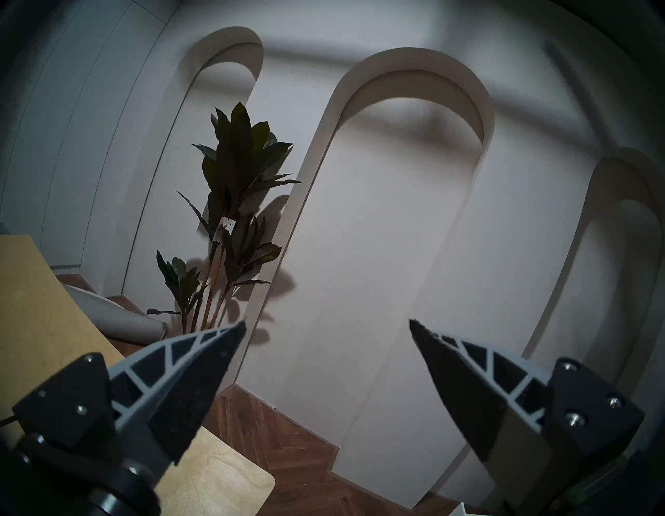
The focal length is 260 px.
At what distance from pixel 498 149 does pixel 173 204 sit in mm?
2024

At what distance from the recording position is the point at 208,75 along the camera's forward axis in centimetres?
168.0

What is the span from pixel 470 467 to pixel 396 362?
84.1cm

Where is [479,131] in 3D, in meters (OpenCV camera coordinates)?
(0.774, -0.662, 1.195)

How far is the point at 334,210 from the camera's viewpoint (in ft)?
4.657

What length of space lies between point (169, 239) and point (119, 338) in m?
0.749

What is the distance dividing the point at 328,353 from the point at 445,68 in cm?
167.0

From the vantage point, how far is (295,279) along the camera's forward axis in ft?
4.897

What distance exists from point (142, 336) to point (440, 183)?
197.0 cm

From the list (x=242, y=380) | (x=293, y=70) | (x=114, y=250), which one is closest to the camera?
(x=293, y=70)

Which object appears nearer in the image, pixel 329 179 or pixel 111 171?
pixel 329 179

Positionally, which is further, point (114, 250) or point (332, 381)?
point (114, 250)

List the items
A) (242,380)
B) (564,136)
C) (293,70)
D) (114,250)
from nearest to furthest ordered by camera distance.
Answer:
(564,136) < (293,70) < (242,380) < (114,250)

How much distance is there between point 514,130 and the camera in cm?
98.5

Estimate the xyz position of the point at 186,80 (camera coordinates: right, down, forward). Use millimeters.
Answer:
(-1078, -1352, 1659)

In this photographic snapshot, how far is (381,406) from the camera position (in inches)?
45.41

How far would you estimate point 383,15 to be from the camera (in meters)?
1.134

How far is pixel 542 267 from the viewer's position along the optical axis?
964 mm

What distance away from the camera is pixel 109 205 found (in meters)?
1.709

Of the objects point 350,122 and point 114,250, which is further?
point 114,250

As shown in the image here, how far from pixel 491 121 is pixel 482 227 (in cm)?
51.8

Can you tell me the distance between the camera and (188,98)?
1.731 metres

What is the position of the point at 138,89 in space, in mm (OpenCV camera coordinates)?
(-1505, -1340, 1640)
